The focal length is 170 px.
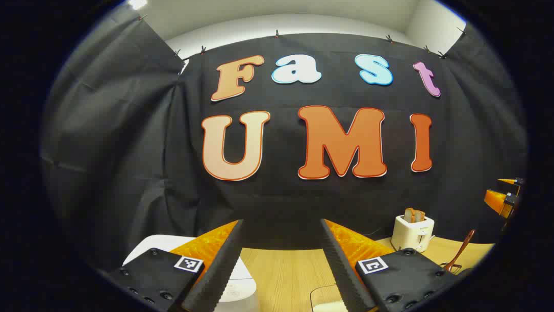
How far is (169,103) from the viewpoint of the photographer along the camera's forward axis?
0.881m

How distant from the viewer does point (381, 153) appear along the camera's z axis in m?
0.508

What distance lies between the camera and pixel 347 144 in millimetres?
556

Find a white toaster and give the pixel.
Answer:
(413,234)

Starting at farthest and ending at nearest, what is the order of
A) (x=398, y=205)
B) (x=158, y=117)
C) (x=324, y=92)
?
1. (x=158, y=117)
2. (x=324, y=92)
3. (x=398, y=205)

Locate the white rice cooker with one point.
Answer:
(234,297)

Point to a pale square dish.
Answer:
(326, 310)

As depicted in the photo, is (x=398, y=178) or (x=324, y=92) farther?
(x=324, y=92)

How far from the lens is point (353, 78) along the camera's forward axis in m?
0.595

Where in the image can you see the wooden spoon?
(463, 245)

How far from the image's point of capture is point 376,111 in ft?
1.747

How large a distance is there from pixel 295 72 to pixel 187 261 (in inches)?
32.10

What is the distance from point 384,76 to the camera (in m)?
0.555

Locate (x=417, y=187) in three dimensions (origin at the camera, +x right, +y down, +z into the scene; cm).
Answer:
(53.8, 14.2, 44.4)

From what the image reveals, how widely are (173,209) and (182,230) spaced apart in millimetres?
145

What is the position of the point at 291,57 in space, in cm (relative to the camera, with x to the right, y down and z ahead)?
(6.9, -57.7, 70.4)

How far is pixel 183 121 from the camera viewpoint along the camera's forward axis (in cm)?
85.0

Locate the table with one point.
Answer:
(282, 277)

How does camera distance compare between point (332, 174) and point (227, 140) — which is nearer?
point (332, 174)

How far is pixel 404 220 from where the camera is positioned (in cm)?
42.6

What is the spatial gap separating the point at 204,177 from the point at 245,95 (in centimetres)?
49.0

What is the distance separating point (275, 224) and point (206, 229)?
0.364 meters
